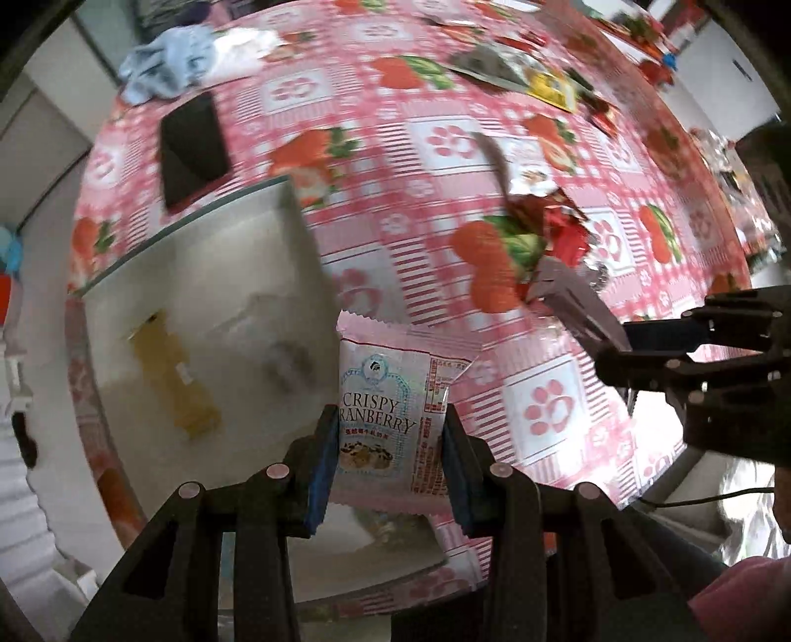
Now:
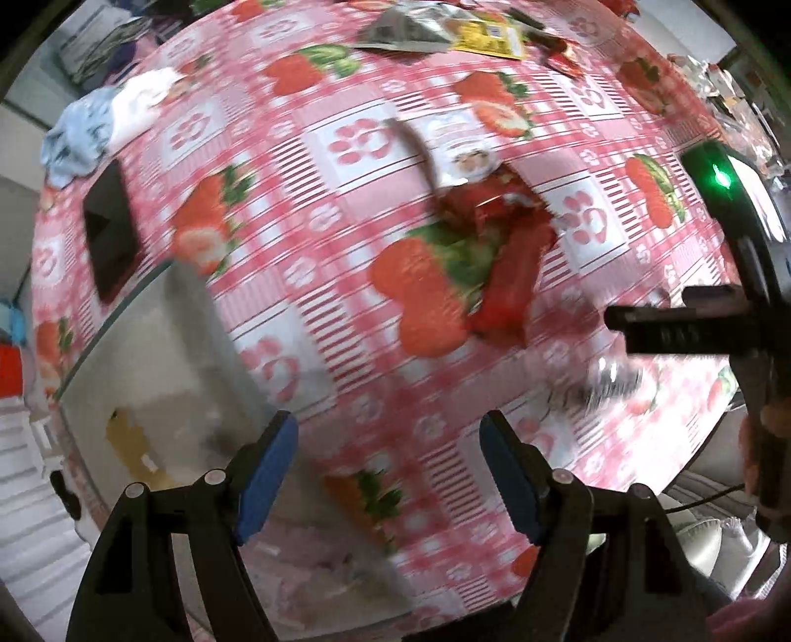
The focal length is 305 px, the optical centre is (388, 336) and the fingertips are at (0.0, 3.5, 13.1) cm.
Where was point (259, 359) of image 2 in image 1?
[342, 286]
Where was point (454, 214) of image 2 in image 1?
[523, 212]
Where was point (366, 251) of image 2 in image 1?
[450, 221]
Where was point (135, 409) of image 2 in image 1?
[181, 315]
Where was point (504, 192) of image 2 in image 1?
[562, 204]
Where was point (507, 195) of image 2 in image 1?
[565, 207]
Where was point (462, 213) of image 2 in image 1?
[530, 212]
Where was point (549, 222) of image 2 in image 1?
[584, 236]
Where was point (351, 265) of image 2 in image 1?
[437, 229]
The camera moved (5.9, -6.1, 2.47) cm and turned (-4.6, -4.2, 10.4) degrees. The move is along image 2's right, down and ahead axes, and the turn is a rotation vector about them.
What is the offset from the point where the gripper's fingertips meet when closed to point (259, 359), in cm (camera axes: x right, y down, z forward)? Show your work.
In image 1: (342, 286)
Lens distortion: too large to triangulate
Depth by eye ≈ 18.2 cm
Right of the camera ≈ -8.3 cm
Down from the camera ≈ 1.5 cm
Offset = (right, down, depth) - fingertips = (-8.3, 1.5, 18.2) - (0.0, 3.5, 13.1) = (-8.3, -2.0, 5.1) cm
Between the fingers? no
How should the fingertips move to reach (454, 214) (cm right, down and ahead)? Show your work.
In image 1: (523, 212)
Lens distortion: too large to triangulate
Depth by eye ≈ 17.0 cm
Right of the camera ≈ 3.9 cm
Down from the camera ≈ -7.3 cm
Offset = (right, down, depth) - fingertips = (3.9, -7.3, 17.0) - (0.0, 3.5, 13.1) = (3.9, -10.8, 3.9) cm
Between the fingers? no
